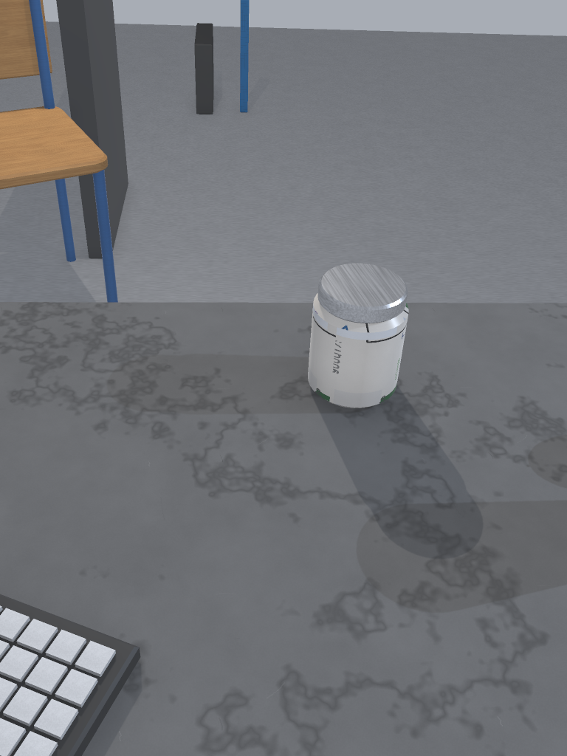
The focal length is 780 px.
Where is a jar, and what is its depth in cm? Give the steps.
Position in the image: (357, 334)
Edges: (352, 408), (364, 263)
Span in pixels = √((364 - 352)² + (408 - 263)²) = 145 px
Physical span ≈ 11.7 cm
Distance from the camera = focal length × physical span / span in pixels = 780 × 11.7 / 145 = 62.9 cm
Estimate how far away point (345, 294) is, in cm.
59.2
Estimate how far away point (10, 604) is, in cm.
46.1
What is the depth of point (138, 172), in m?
2.89
